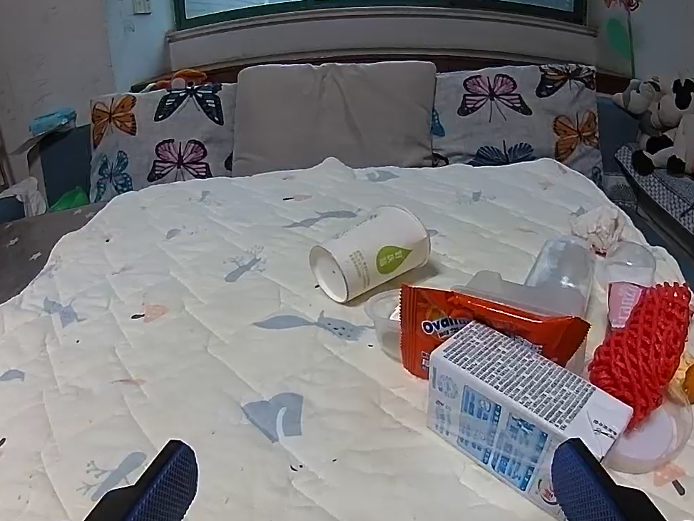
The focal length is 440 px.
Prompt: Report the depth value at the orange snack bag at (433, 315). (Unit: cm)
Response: Around 26.2 centimeters.

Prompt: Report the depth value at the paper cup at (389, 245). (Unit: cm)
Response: Around 35.7 centimeters.

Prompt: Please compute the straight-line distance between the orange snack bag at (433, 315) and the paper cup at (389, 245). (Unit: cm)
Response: Around 11.4 centimeters, point to point.

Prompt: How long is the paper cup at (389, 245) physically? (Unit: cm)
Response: close to 10.5 centimeters

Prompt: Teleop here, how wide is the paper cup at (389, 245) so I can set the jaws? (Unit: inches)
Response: I'd put it at 2.1 inches.

